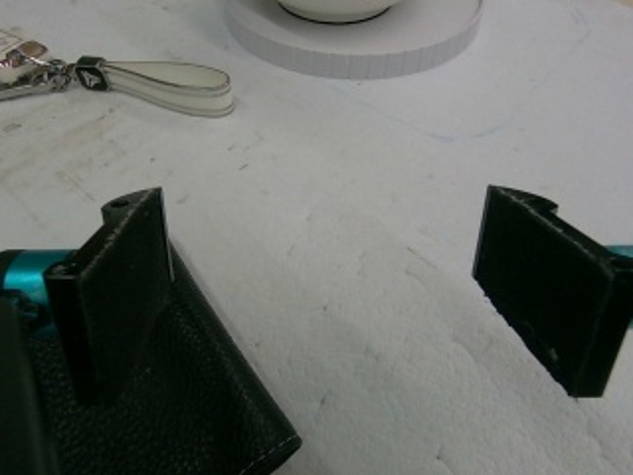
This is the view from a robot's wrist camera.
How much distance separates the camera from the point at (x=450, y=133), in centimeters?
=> 21.5cm, roughly.
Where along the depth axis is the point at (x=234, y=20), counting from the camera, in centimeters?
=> I'd say 25.6cm.
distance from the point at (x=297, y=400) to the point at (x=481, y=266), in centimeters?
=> About 7.0cm, straight-line.
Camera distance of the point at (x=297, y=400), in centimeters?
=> It's 13.6cm away.
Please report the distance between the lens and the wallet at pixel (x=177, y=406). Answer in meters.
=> 0.121m or so.
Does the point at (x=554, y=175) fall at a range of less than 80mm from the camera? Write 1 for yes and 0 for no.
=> 0
